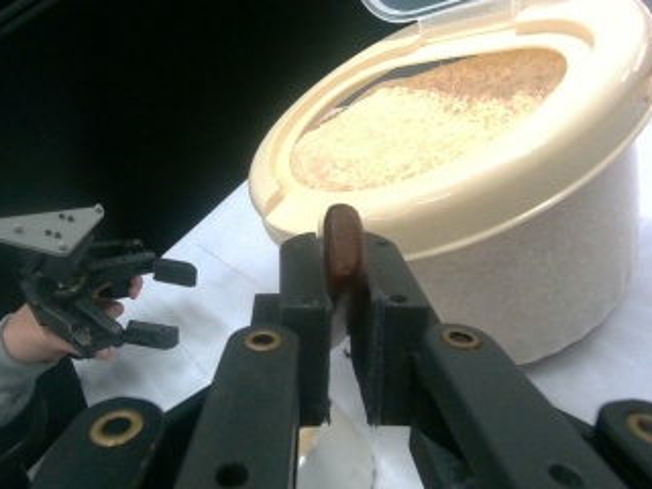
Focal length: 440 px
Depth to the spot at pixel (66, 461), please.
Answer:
~49 mm.
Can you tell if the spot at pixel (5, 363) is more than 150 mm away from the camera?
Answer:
Yes.
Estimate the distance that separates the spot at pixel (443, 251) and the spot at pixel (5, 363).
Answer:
~398 mm.
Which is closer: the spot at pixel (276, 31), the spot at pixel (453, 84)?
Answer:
The spot at pixel (453, 84).
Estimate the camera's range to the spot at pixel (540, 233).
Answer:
~184 mm.
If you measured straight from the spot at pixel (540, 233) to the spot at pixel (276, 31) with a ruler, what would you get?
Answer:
~1312 mm.
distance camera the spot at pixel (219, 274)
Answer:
~488 mm.
